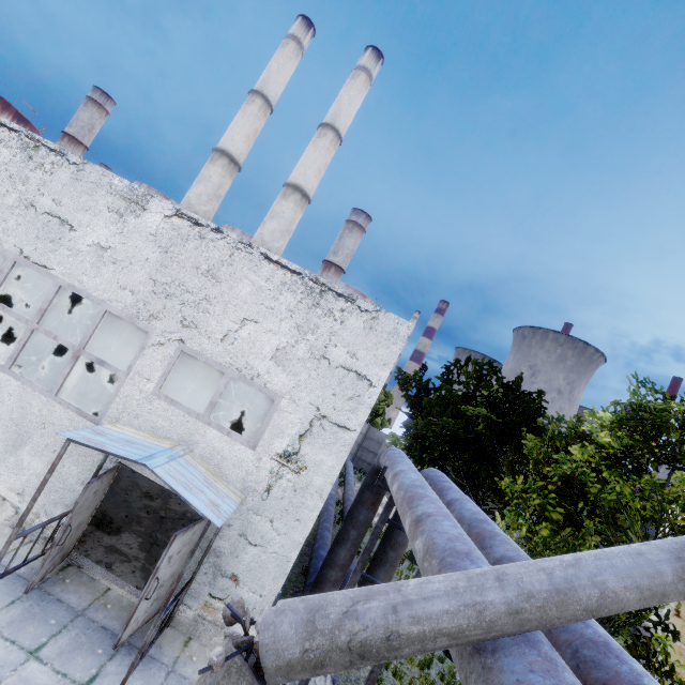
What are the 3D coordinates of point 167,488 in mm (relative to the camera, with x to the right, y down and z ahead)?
(-3808, 3179, 7453)

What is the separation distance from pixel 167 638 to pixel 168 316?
6.61 meters

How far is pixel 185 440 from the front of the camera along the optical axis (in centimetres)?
756

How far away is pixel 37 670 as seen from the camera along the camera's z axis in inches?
209

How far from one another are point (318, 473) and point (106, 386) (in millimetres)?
11713

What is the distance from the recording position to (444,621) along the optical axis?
1.86m

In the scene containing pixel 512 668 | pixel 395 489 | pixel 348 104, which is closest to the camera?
pixel 512 668

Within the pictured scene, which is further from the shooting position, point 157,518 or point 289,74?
point 289,74

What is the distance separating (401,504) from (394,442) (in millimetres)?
9894

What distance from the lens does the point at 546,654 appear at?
1.82 meters

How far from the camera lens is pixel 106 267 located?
8.06 m

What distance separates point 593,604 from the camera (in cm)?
186

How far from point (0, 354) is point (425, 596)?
67.2 feet

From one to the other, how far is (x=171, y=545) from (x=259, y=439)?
2412mm

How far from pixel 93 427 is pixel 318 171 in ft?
91.0

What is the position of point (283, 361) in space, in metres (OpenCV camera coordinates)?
(-1.34, 0.42, 7.71)

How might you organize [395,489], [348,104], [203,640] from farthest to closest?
[348,104]
[203,640]
[395,489]

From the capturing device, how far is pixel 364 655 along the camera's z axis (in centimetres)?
184

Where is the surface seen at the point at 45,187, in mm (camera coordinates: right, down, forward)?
(-7222, -3761, 8328)

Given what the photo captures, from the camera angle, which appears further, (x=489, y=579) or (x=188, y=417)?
(x=188, y=417)

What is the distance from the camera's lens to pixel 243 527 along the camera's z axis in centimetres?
733

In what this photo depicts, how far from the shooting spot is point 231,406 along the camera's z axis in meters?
16.0

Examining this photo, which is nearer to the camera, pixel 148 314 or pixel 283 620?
pixel 283 620
